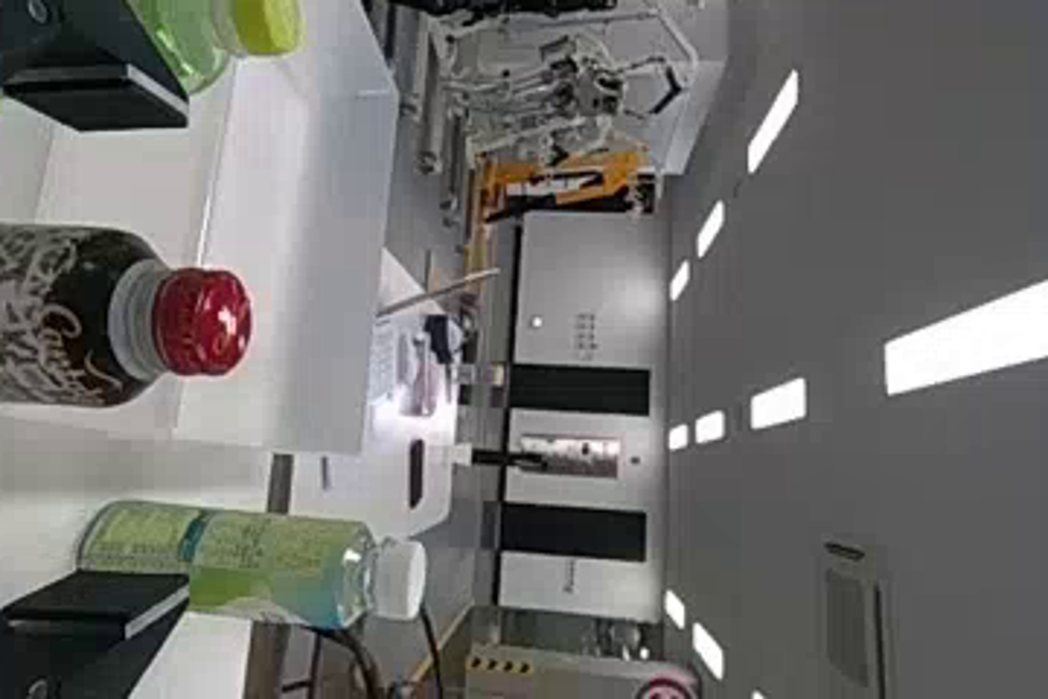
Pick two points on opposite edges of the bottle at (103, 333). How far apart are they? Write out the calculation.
True size ~ 6.3 cm
Edge pixels: (101, 407), (108, 232)
Apparent size = sqrt((108 - 101)**2 + (407 - 232)**2) = 175 px
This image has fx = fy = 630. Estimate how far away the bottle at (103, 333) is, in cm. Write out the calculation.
Distance from the camera = focal length * true size / apparent size = 630 * 6.3 / 175 = 22.7 cm
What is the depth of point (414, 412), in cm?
150.3
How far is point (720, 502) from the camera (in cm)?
672.3
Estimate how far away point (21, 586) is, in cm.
30.1
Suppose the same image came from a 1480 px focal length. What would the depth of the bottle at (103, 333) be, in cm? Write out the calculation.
Distance from the camera = focal length * true size / apparent size = 1480 * 6.3 / 175 = 53.3 cm
